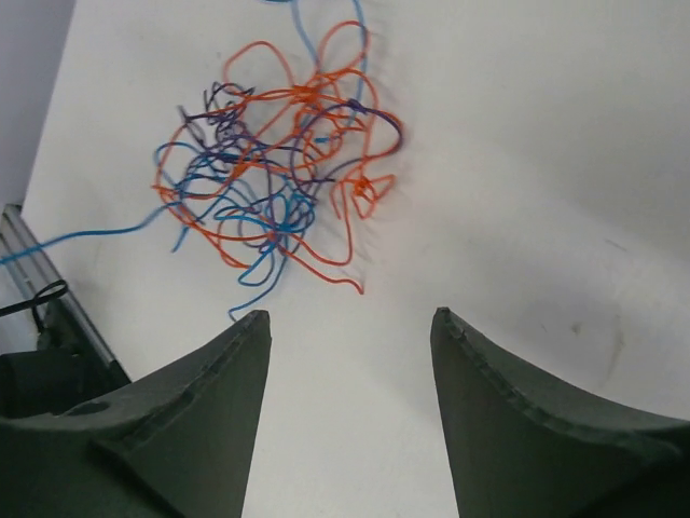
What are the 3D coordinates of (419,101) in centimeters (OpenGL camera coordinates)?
(3.9, 8.0, -23.8)

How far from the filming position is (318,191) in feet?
0.910

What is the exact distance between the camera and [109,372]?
0.416 m

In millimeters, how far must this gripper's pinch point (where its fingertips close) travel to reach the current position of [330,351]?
122

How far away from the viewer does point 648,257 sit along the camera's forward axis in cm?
17.2

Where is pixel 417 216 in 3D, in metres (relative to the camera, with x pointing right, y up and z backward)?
(0.037, 0.022, -0.235)

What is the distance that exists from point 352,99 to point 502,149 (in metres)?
0.096

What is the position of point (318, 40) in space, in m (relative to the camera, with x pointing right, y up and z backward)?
(-0.016, 0.133, -0.284)

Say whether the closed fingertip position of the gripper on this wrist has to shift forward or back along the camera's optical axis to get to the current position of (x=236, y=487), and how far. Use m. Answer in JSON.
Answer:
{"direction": "back", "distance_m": 0.042}

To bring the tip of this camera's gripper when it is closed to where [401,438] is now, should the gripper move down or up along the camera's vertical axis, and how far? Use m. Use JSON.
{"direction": "down", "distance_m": 0.072}

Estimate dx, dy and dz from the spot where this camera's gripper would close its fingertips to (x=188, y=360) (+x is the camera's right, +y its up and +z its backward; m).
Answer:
(-0.036, -0.003, 0.049)

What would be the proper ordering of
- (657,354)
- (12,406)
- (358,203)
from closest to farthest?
(657,354) → (358,203) → (12,406)

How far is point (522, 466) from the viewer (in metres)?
0.070

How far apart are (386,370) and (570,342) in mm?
92

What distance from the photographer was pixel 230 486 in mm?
102

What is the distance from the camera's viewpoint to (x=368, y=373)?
0.249m

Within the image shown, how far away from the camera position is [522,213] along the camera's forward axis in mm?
203

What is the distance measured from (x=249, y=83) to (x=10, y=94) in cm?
42.2

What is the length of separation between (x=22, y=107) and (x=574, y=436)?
70.9cm

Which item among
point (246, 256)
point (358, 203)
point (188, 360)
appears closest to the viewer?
point (188, 360)

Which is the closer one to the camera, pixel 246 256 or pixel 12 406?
pixel 246 256

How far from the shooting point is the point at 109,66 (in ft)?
1.496

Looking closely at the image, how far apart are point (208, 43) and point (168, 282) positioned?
7.31 inches

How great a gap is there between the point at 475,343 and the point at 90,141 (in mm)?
485

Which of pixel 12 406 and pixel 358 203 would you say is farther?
pixel 12 406

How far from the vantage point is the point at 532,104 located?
7.98 inches

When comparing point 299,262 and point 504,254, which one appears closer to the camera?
point 504,254
